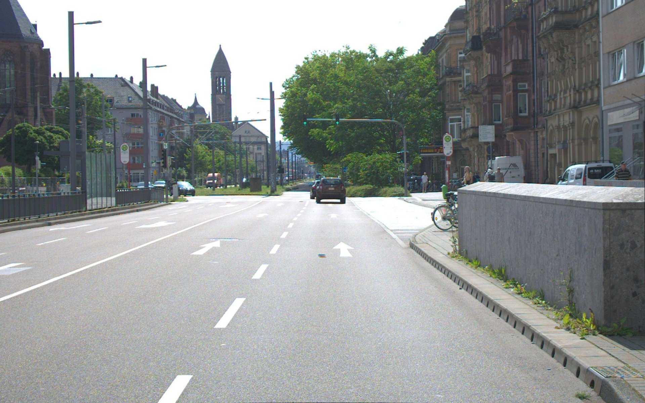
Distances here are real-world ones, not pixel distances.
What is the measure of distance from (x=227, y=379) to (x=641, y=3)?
1778 inches

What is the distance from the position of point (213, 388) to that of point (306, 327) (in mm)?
3664

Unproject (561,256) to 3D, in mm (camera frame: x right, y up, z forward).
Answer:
(2693, -658, 12856)

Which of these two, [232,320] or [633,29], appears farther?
[633,29]

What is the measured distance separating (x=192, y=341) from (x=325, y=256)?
12.1m

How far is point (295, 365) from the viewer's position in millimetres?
9644

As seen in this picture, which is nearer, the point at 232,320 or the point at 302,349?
the point at 302,349

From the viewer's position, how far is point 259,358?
993cm

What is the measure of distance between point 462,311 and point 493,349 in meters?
3.03

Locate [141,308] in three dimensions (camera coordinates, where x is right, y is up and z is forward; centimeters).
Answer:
(-213, -132, 1372)

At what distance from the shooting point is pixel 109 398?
8096mm

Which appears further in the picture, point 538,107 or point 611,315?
point 538,107

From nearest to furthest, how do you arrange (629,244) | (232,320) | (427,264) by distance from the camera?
(629,244) < (232,320) < (427,264)

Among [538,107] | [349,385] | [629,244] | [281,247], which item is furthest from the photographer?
[538,107]

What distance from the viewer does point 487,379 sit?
897 cm

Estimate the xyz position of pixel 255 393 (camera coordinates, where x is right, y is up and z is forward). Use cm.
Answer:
(-47, -140, 830)

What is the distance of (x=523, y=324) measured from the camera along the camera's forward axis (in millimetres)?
12007

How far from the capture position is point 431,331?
11864 millimetres

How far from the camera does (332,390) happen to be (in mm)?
8418

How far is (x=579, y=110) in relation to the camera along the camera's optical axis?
202ft

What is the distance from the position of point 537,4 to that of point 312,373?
67.6 m

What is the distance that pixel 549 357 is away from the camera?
10.0 m

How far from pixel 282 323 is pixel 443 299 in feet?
10.6
